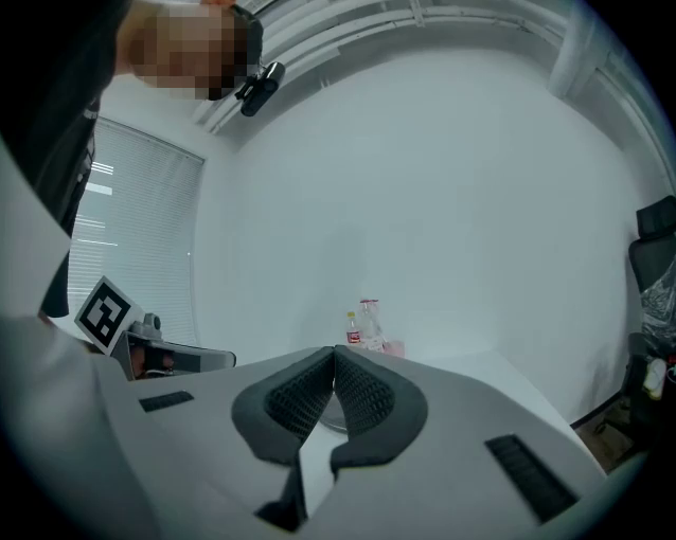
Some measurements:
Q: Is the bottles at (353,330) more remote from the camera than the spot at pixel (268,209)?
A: No
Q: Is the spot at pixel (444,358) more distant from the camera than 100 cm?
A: No
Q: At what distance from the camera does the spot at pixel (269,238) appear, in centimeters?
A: 90.8
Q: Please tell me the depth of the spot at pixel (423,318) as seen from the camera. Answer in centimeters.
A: 56.3
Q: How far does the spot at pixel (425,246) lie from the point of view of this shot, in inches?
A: 22.5
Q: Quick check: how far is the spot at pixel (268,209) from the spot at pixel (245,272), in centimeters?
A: 44.8
